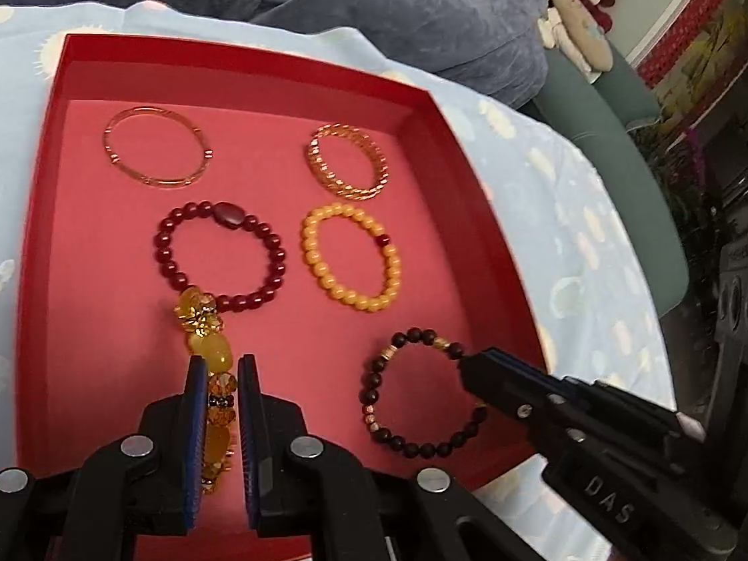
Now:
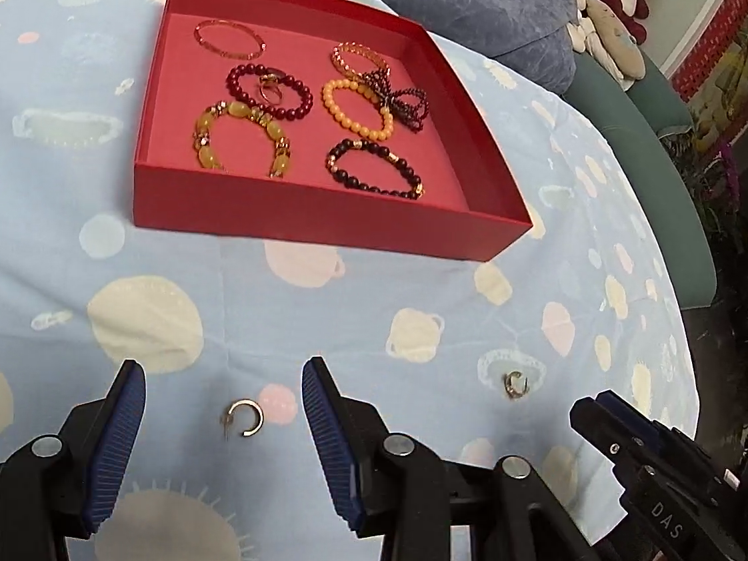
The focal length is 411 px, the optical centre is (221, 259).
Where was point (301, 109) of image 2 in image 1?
[268, 286]
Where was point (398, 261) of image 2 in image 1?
hidden
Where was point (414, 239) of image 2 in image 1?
hidden
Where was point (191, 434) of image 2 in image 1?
out of view
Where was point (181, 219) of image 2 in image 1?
hidden
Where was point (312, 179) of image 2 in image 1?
hidden
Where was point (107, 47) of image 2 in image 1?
out of view
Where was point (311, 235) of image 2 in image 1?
hidden
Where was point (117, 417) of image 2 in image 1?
on the gripper
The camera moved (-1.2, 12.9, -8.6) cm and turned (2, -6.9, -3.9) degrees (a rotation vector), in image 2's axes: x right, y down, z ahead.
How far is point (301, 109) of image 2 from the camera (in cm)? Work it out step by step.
Same point in image 1: (268, 286)
Lens distortion: too large to triangulate
Depth ≈ 27.4 cm
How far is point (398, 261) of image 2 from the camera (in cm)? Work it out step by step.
Same point in image 1: hidden, so can't triangulate
Depth ≈ 23.2 cm
